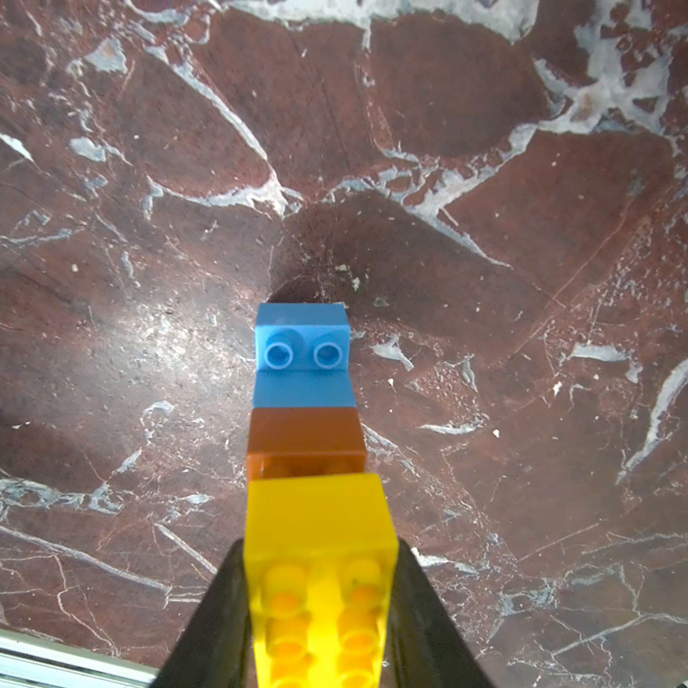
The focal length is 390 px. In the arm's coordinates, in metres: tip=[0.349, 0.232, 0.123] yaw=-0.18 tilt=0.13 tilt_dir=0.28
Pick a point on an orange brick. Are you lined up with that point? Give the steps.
Orange brick: at (301, 440)
Spot straight below the gripper: (319, 558)
Error right in the image ≈ -0.004 m
Error up in the image ≈ 0.020 m
Image right, in the arm's axes = (cos(yaw), sin(yaw)) = (cos(-0.18), sin(-0.18)) = (0.984, -0.179)
Image up, in the arm's axes = (-sin(yaw), cos(yaw)) = (0.179, 0.984)
Move = error right · image right + error up · image up = -0.004 · (0.984, -0.179) + 0.020 · (0.179, 0.984) = (0.000, 0.020) m
Goal = tip + move = (0.349, 0.232) + (0.000, 0.020) = (0.349, 0.252) m
Length of the move = √(0.000² + 0.020²) = 0.02000 m
Lined up (within 0.02 m)? 0.02000 ≥ 0.02, so no
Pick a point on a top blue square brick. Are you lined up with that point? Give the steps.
Top blue square brick: at (301, 333)
Spot straight below the gripper: (319, 558)
Error right in the image ≈ -0.001 m
Error up in the image ≈ 0.035 m
Image right, in the arm's axes = (cos(yaw), sin(yaw)) = (cos(-0.18), sin(-0.18)) = (0.984, -0.179)
Image up, in the arm's axes = (-sin(yaw), cos(yaw)) = (0.179, 0.984)
Move = error right · image right + error up · image up = -0.001 · (0.984, -0.179) + 0.035 · (0.179, 0.984) = (0.005, 0.035) m
Goal = tip + move = (0.349, 0.232) + (0.005, 0.035) = (0.354, 0.267) m
Length of the move = √(0.005² + 0.035²) = 0.035 m
Lined up (within 0.02 m)? 0.035 ≥ 0.02, so no
